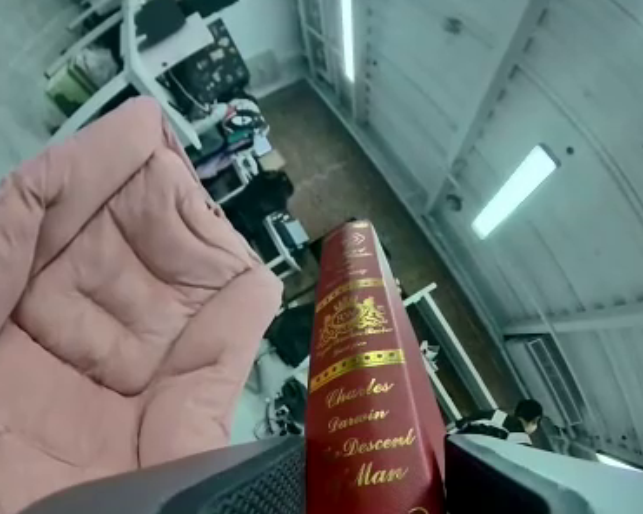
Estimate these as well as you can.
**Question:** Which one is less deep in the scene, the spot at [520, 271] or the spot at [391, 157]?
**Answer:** The spot at [520, 271] is closer to the camera.

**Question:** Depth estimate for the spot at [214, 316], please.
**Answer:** About 0.65 meters from the camera.

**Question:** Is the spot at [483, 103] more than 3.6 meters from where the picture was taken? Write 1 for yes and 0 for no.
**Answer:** 0

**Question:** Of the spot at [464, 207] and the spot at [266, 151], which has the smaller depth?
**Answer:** Looks like the spot at [464, 207].

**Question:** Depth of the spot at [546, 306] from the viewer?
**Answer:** The camera is 2.09 meters from the spot at [546, 306].

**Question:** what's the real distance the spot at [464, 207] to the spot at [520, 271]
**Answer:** 0.95 meters or so.

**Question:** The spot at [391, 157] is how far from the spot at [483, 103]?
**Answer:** Close to 2.12 meters.

